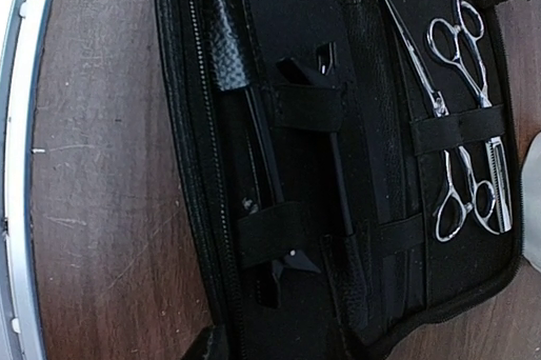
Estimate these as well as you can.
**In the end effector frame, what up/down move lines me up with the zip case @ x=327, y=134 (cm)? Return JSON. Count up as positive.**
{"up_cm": 3.3}

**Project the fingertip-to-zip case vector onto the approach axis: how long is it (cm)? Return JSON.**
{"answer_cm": 7.9}

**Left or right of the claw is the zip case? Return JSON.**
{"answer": "right"}

